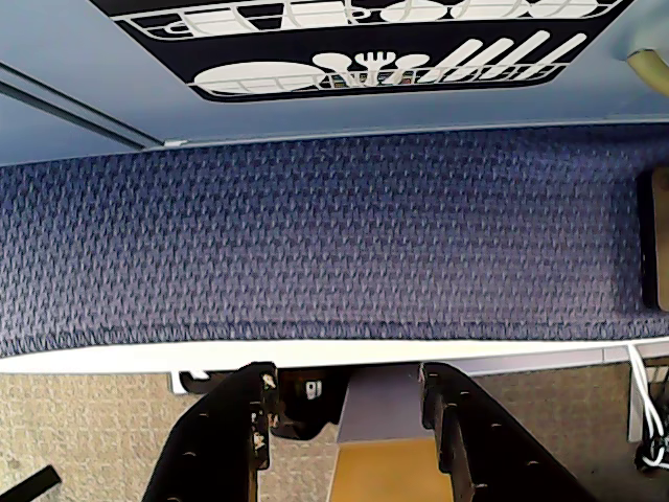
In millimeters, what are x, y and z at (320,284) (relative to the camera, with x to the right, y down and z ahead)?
(-21, 20, 379)

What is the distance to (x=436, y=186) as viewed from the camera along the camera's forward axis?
1.231 feet

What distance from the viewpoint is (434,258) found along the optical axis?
377mm

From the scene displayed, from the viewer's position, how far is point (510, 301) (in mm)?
377

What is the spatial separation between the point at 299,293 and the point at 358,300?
33 mm

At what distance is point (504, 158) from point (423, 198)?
49mm

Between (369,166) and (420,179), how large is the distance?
0.095 feet

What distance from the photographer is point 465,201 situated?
375 millimetres

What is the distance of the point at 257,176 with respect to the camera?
0.377 metres

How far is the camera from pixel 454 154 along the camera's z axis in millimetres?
374

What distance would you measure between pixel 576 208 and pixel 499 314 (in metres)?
0.072

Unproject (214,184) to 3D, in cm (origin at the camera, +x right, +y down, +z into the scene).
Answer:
(-7.9, -3.5, 37.8)

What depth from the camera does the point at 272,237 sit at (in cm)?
37.8

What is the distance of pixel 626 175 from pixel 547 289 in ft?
0.253

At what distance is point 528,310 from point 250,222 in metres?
0.161

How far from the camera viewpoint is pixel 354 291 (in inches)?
14.91

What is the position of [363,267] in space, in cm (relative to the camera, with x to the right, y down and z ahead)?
(0.3, 1.1, 37.8)

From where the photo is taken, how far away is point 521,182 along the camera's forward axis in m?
0.374
